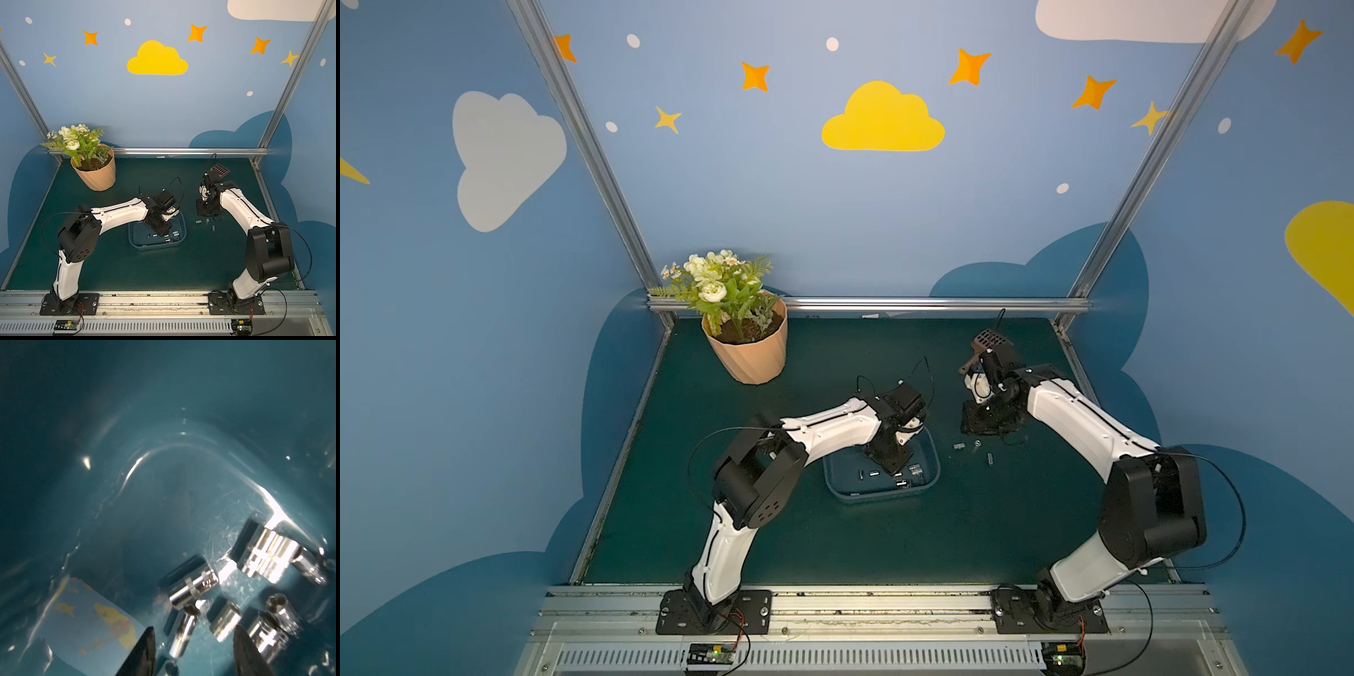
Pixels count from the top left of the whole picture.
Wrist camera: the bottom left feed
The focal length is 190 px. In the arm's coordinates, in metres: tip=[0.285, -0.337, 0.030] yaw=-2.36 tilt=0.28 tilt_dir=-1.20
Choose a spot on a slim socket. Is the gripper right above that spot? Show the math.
Slim socket: pixel (183, 631)
Where the gripper would land: (192, 602)
Gap right in the image ≈ -0.006 m
Gap up in the image ≈ -0.018 m
Image right, in the arm's axes = (cos(yaw), sin(yaw)) = (cos(-2.36), sin(-2.36)) = (-0.710, -0.704)
Image up, in the arm's axes = (-sin(yaw), cos(yaw)) = (0.704, -0.710)
Move = gap right × image right + gap up × image up = -0.006 × (-0.710, -0.704) + (-0.018) × (0.704, -0.710) = (-0.008, 0.017) m
Target = tip + move = (0.285, -0.337) + (-0.008, 0.017) = (0.277, -0.320) m
Length of the move = √((-0.008)² + 0.017²) = 0.019 m
Lined up (within 0.02 m)? 0.019 < 0.02, so yes
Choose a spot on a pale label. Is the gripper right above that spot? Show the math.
Pale label: pixel (92, 619)
Where the gripper would land: (192, 602)
Gap right in the image ≈ -0.056 m
Gap up in the image ≈ -0.005 m
Image right, in the arm's axes = (cos(yaw), sin(yaw)) = (cos(-2.36), sin(-2.36)) = (-0.710, -0.704)
Image up, in the arm's axes = (-sin(yaw), cos(yaw)) = (0.704, -0.710)
Move = gap right × image right + gap up × image up = -0.056 × (-0.710, -0.704) + (-0.005) × (0.704, -0.710) = (0.036, 0.043) m
Target = tip + move = (0.285, -0.337) + (0.036, 0.043) = (0.321, -0.294) m
Length of the move = √(0.036² + 0.043²) = 0.056 m
Lined up (within 0.02 m)? 0.056 ≥ 0.02, so no
